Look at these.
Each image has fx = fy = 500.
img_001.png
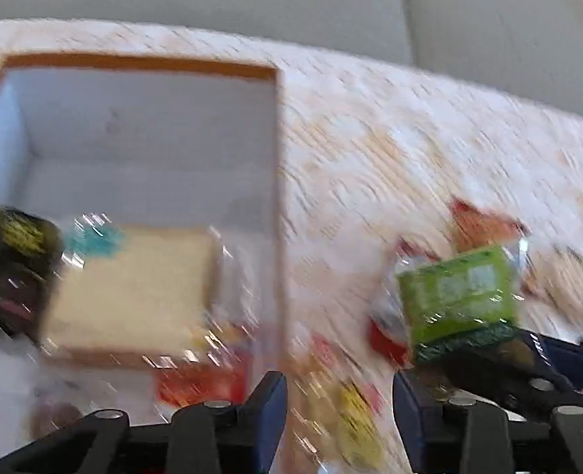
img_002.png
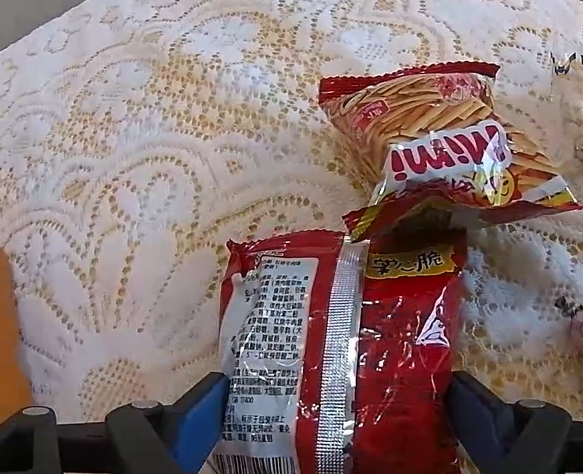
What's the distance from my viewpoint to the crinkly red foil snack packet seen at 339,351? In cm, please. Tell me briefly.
13.0cm from the camera.
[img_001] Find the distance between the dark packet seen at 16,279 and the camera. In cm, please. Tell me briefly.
Estimated at 30.1cm.
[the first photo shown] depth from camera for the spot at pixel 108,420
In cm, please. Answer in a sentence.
Its depth is about 9.0cm.
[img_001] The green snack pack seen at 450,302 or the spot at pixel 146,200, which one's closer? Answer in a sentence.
The nearer one is the green snack pack seen at 450,302.
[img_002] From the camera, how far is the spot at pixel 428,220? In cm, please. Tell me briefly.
Around 16.0cm.
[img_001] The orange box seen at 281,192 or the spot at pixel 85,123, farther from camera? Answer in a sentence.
The spot at pixel 85,123 is deeper.
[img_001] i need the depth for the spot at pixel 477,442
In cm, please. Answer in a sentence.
It's about 7.9cm away.
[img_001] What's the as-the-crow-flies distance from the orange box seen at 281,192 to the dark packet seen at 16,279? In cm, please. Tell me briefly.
Roughly 19.1cm.
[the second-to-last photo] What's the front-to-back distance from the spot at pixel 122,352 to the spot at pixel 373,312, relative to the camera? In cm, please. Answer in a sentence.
It's 6.4cm farther away.
